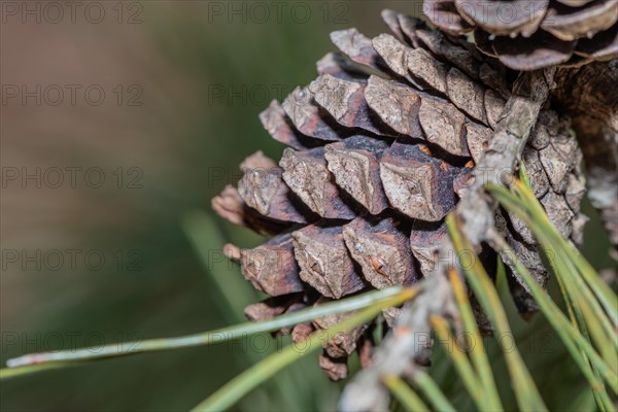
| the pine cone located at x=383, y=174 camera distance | 13.3 centimeters |
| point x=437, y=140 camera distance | 13.4 centimeters |
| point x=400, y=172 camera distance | 13.2 centimeters |
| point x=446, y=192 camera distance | 13.4 centimeters |
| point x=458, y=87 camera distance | 13.6 centimeters |
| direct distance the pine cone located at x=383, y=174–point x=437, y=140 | 0.8 centimeters |
